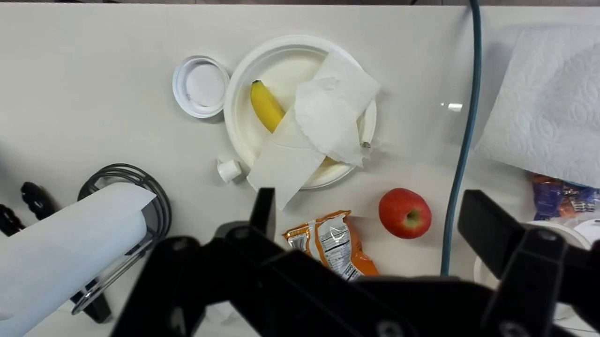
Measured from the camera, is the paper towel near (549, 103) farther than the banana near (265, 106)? Nope
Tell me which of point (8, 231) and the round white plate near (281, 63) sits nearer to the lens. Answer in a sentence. The round white plate near (281, 63) is in front.
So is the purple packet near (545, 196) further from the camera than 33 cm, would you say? Yep
